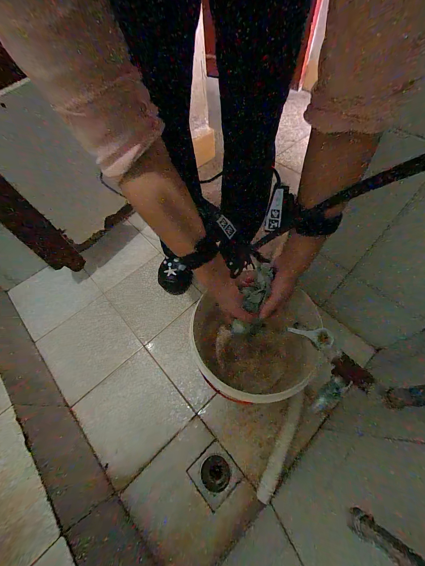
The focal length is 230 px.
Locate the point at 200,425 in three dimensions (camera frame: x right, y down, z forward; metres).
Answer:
(-0.032, 0.383, 0.621)

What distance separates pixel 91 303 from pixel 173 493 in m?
0.60

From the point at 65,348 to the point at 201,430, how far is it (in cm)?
48.0

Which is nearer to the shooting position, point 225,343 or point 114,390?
point 225,343

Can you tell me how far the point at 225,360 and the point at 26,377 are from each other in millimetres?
564

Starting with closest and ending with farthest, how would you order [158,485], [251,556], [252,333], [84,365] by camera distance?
[252,333], [251,556], [158,485], [84,365]

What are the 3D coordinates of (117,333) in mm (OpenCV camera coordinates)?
(-309, 164, 756)

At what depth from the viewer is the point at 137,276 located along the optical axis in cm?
85.6

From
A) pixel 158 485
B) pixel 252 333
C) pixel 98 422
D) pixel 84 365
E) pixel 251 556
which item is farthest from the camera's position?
pixel 84 365

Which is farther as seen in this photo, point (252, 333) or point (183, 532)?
point (183, 532)

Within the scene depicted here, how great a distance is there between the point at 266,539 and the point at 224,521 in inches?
3.66

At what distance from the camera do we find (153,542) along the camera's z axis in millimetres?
499

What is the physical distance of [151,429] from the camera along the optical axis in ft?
2.05

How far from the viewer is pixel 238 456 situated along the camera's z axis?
581 mm

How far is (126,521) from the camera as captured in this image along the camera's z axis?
1.694ft

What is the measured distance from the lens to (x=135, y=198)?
284 millimetres

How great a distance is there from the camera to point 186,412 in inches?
25.27

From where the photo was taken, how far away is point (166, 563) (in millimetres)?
481

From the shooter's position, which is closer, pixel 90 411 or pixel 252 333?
pixel 252 333

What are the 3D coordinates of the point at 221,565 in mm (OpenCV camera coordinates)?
(19, 586, 480)

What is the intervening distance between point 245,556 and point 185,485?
17.4cm

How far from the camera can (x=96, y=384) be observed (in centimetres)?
67.3

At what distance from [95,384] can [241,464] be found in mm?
451
